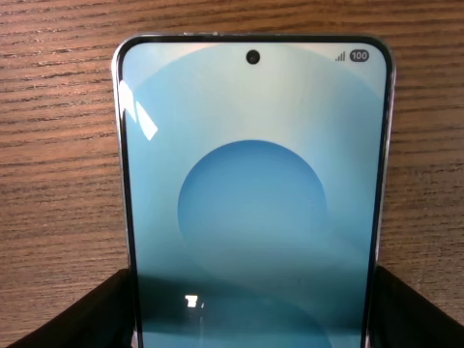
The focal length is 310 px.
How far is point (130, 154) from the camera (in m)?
0.084
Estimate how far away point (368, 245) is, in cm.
9.0
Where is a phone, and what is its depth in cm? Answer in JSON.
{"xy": [254, 111], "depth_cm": 8.3}
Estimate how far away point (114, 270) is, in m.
0.099
